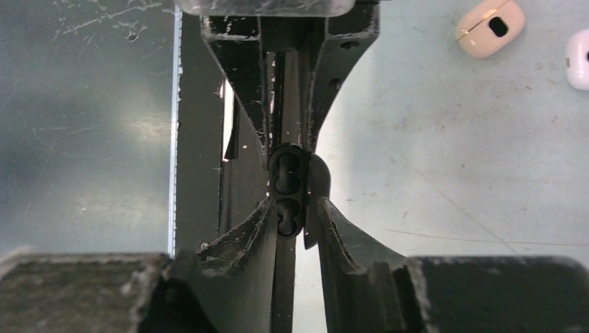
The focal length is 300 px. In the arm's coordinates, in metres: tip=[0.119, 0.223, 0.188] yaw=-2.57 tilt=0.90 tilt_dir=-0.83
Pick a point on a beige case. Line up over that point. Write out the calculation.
Beige case: pixel (490, 28)
Spot straight below the gripper: (309, 194)
Error right in the image: about 0.147 m
Error up in the image: about 0.141 m
Image right, in the arm's axes = (cos(yaw), sin(yaw)) = (cos(-2.57), sin(-2.57)) = (-0.841, -0.541)
Image up, in the arm's axes = (-sin(yaw), cos(yaw)) = (0.541, -0.841)
Move = error right * image right + error up * image up = 0.147 * (-0.841, -0.541) + 0.141 * (0.541, -0.841) = (-0.047, -0.198) m
New position = tip + move = (0.119, 0.223) + (-0.047, -0.198) = (0.072, 0.025) m
Distance to move = sqrt((-0.047)^2 + (-0.198)^2) = 0.204 m
Lined up already (within 0.02 m)? 0.204 >= 0.02, so no
